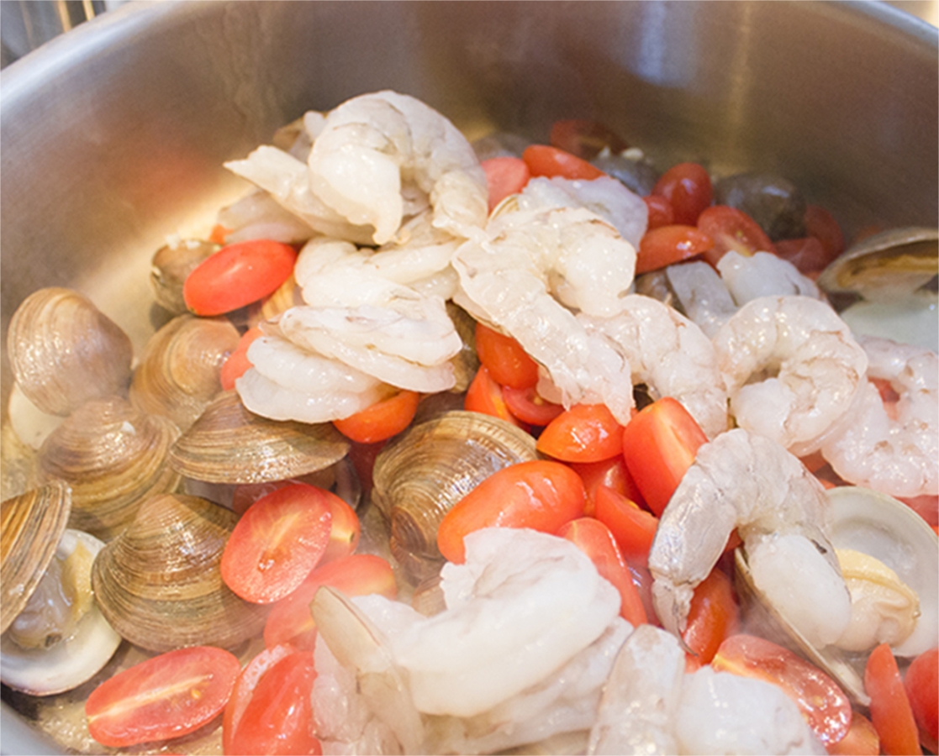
From end to end, how long is the clam shell located at x=253, y=445? Roughly is fine. Spell it out.
Five centimetres
How wide do my fingers need to spread to hold the halved cherry tomato located at x=161, y=696? Roughly is fine. Spell it out.
Two centimetres
How far should the jaws open to grab the open clam shell located at x=174, y=579? Roughly is fine. Spell it out.
Four centimetres
How long would the halved cherry tomato located at x=161, y=696 be if I held it up to a ruler? Roughly is fine. Spell it out.
Four centimetres
Could you tell me the width of the raw shrimp located at x=763, y=528? Roughly is fine. Spell it out.
Five centimetres
The open clam shell located at x=174, y=579 is how far from the clam shell located at x=253, y=445? Roughly is fine. Spell it out.
Four centimetres
Guess how far the open clam shell located at x=174, y=579 is from the lens. Roughly is fine. Spell it out.
Twenty-nine centimetres
